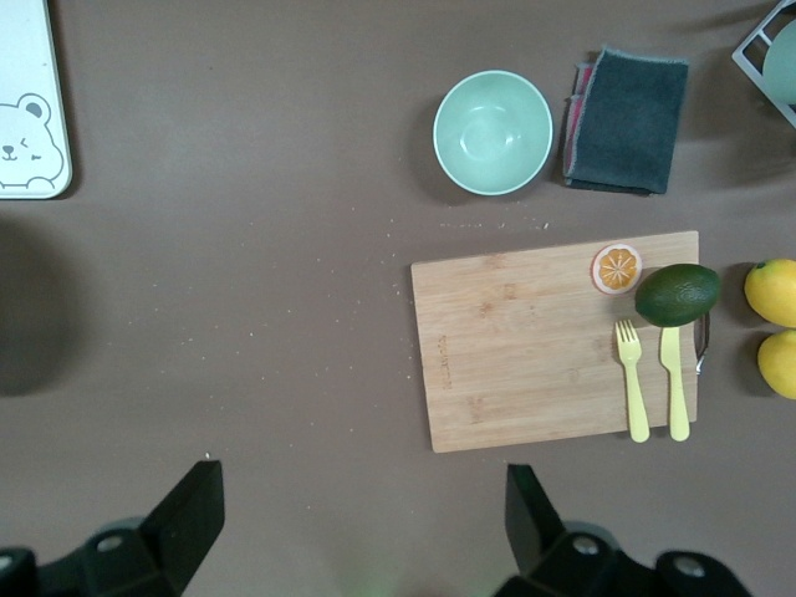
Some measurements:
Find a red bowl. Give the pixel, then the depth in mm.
not in view
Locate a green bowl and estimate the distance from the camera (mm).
<491, 132>, 516mm
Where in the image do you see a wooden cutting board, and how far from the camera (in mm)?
<555, 342>, 564mm
